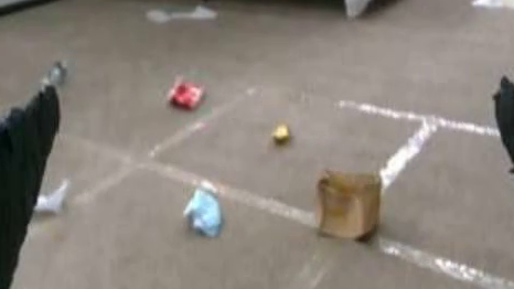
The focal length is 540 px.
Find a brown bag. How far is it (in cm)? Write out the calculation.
Position in the image: (347, 195)
Edge pixels: (318, 205), (379, 205)
Span in the image = 379 - 318 = 61 px
Real span ≈ 12.8 cm
Distance from the camera = focal length × real span / span in the image = 540 × 12.8 / 61 = 113.3 cm
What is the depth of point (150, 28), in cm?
279.5
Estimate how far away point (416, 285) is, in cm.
98.6
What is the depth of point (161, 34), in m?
2.650
